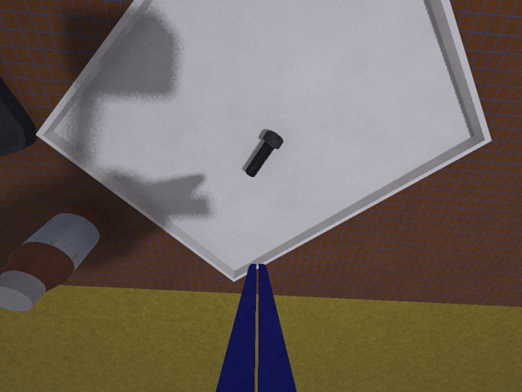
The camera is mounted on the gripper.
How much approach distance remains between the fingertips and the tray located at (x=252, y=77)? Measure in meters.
About 0.120 meters along the axis.
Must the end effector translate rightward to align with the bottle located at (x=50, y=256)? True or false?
False
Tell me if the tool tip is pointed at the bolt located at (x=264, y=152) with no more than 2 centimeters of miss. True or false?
True
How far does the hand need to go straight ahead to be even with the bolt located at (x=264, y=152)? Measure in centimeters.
10.7 centimeters along the approach axis.
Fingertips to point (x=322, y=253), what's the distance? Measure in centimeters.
Distance is 18.6 centimeters.
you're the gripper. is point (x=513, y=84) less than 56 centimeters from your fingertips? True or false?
True
